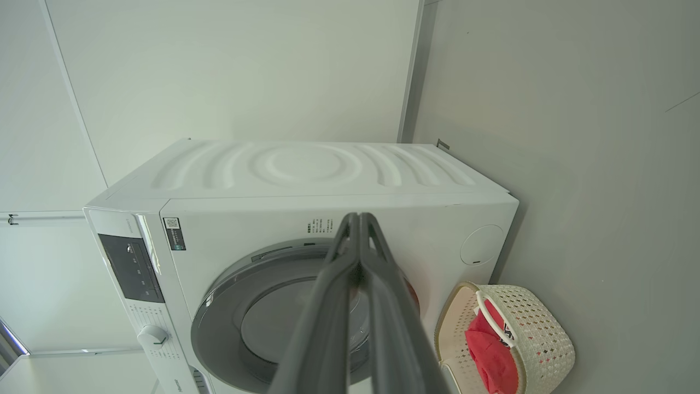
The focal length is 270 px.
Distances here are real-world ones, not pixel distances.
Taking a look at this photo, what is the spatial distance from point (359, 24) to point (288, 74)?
288 millimetres

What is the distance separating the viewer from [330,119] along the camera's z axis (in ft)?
3.233

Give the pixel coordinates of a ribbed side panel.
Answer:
(306, 167)

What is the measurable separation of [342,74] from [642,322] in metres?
0.967

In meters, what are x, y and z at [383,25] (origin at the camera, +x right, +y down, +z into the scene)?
(0.116, -0.650, 0.891)

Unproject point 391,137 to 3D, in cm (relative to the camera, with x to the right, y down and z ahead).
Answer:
(16.6, -31.7, 105.5)

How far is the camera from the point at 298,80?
91.0cm

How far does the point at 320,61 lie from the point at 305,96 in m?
0.123

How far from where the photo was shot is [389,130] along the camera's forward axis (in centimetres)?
105.0

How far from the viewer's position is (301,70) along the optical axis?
0.899 meters

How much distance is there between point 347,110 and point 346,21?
275mm

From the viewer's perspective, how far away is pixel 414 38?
0.922m

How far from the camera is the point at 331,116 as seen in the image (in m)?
0.983

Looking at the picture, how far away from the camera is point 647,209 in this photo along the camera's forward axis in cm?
30.3

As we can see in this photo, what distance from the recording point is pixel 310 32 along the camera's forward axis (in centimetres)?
85.8
